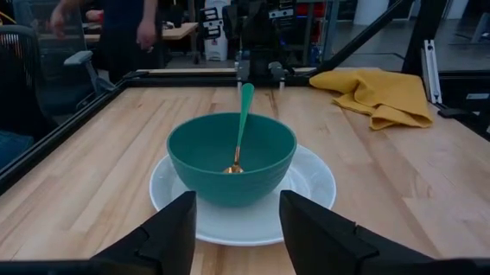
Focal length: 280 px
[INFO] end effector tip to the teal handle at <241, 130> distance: 270 millimeters.
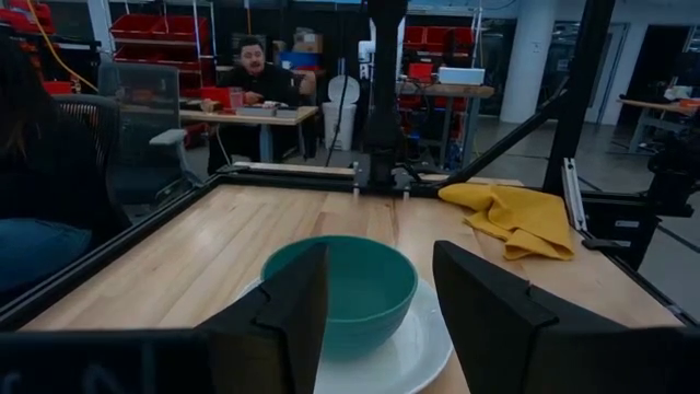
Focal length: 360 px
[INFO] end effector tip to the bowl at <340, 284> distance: 308 millimeters.
